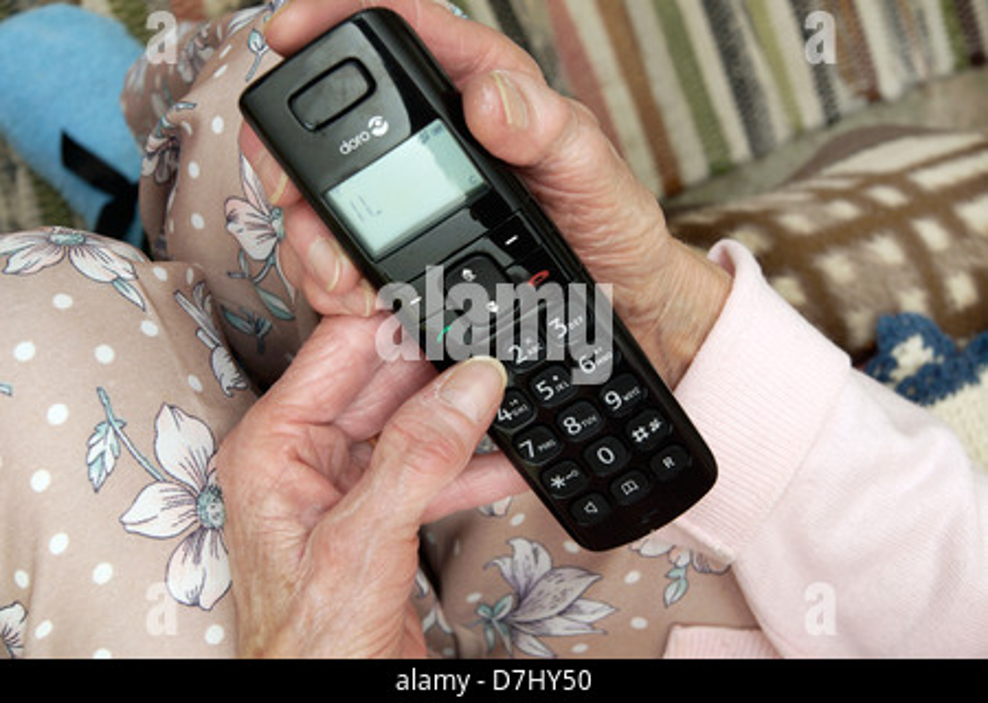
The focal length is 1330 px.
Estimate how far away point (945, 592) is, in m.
0.378
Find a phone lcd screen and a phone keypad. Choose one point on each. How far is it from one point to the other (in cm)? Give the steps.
Phone lcd screen: pixel (407, 190), depth: about 33.9 cm
Phone keypad: pixel (563, 387), depth: about 36.0 cm
Offset in the image plane: about 6.5 cm
Depth offset = 36.0 - 33.9 = 2.1 cm
Straight-line distance = sqrt(offset in the image plane^2 + depth offset^2) = sqrt(6.5^2 + 2.1^2) = 6.8 cm
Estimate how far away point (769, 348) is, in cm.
37.9
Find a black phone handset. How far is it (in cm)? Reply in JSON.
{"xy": [479, 277], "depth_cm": 34.8}
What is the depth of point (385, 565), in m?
0.333
